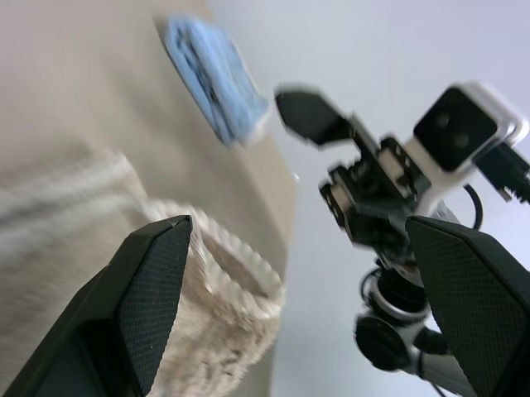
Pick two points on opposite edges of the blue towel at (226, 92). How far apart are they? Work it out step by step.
True size ≈ 16.6 cm
Opposite edges: (181, 17), (255, 139)
Apparent size = sqrt((255 - 181)^2 + (139 - 17)^2) = 143 px
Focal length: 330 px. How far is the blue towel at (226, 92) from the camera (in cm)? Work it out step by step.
Depth = focal length * true size / apparent size = 330 * 16.6 / 143 = 38.3 cm
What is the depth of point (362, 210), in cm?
20.5
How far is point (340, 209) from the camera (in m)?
0.218
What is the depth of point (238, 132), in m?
0.406
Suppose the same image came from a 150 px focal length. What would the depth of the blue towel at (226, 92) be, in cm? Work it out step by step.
Depth = focal length * true size / apparent size = 150 * 16.6 / 143 = 17.4 cm
